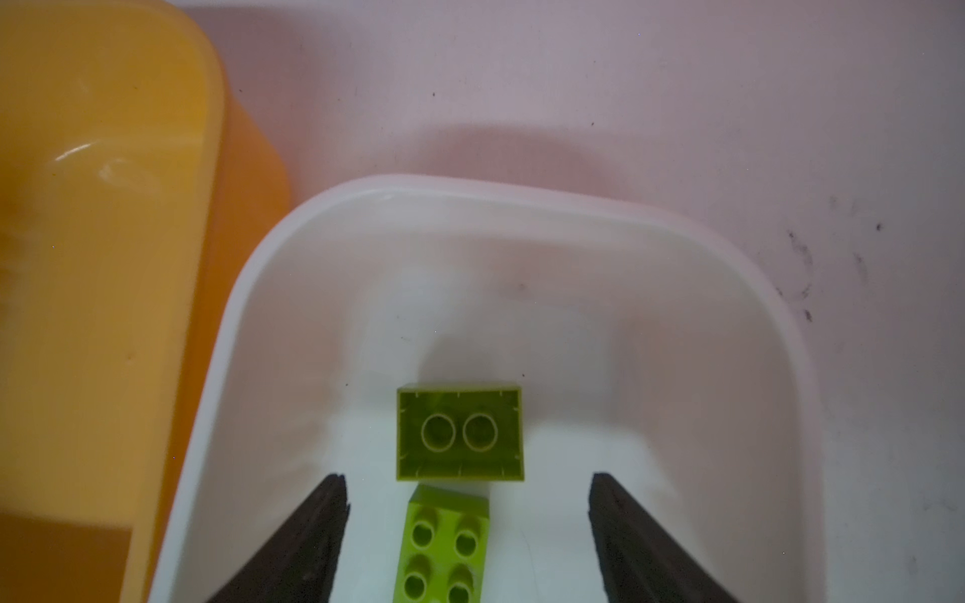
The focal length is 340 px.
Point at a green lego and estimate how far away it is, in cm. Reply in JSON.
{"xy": [447, 518], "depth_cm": 12.5}
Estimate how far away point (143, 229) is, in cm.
17.4
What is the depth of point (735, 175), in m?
0.167
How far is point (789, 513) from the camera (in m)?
0.085
